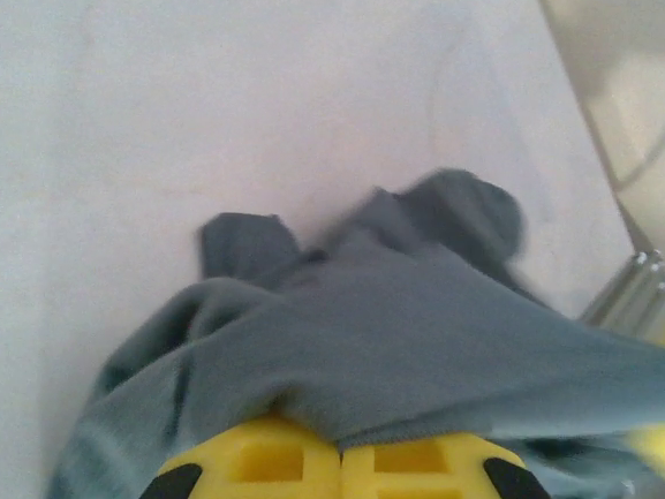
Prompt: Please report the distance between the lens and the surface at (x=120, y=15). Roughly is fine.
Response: 25 cm

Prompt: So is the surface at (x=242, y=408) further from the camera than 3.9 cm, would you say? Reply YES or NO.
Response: YES

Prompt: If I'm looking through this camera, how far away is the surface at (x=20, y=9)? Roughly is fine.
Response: 23 cm

